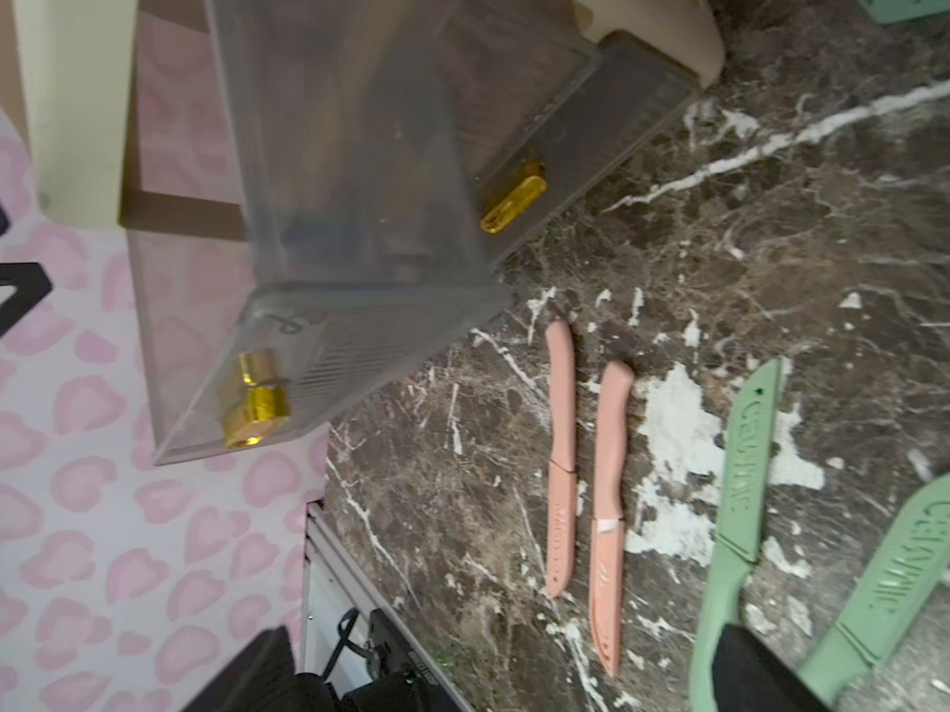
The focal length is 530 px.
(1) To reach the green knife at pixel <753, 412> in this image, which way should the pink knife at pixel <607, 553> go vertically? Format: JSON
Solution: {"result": "up"}
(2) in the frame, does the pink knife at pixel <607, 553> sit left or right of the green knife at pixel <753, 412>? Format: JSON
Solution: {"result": "left"}
